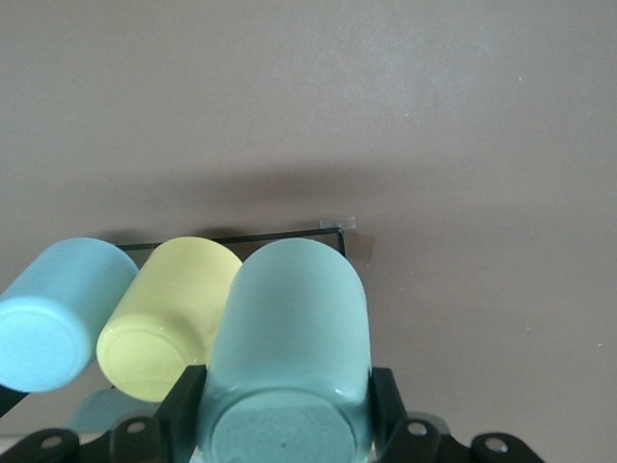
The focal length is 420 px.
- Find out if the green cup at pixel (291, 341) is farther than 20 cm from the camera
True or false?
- false
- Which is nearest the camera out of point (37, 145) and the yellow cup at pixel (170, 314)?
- the yellow cup at pixel (170, 314)
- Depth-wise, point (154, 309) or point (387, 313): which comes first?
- point (154, 309)
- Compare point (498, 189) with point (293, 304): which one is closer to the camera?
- point (293, 304)
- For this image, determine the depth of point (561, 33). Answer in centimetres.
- 30.8 cm
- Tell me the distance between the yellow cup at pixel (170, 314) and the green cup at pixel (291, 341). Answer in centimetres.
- 10.7 cm
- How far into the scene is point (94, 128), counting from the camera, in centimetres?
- 34.8 cm
